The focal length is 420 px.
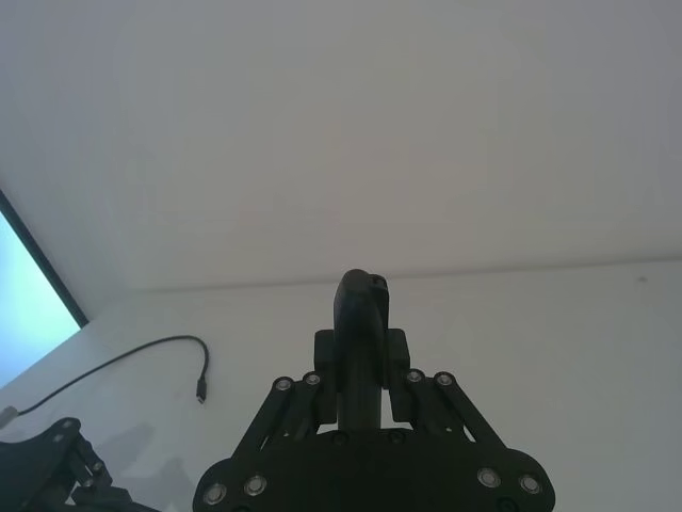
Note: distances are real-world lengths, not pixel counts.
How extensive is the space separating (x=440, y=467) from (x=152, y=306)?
822 millimetres

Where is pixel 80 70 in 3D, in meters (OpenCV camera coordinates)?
(-0.398, -0.280, 0.628)

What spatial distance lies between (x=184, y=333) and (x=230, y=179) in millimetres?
278

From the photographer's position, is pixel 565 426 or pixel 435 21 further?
pixel 435 21

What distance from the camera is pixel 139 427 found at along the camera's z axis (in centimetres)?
56.3

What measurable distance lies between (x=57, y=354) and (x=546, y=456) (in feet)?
2.66

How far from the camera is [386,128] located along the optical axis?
57.3 centimetres

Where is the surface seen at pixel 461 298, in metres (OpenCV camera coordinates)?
(0.173, 0.061, 0.610)

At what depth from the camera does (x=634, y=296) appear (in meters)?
0.53

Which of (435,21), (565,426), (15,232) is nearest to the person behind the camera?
(565,426)

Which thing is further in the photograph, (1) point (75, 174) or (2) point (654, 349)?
(1) point (75, 174)

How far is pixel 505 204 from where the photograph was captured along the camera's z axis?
596mm

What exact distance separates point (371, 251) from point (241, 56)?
34.8 centimetres

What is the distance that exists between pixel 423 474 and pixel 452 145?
524 millimetres

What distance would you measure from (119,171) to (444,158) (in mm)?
545

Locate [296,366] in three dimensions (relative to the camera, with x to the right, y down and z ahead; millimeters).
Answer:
(-66, 156, 594)

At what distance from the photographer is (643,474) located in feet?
1.13

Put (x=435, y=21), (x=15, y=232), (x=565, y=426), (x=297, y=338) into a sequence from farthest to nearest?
(x=15, y=232) > (x=297, y=338) > (x=435, y=21) > (x=565, y=426)

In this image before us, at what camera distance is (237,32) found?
54.7cm

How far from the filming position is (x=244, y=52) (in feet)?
1.84

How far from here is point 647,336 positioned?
0.47 meters

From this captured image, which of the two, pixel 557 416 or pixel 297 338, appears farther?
pixel 297 338

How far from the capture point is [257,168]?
0.66 metres
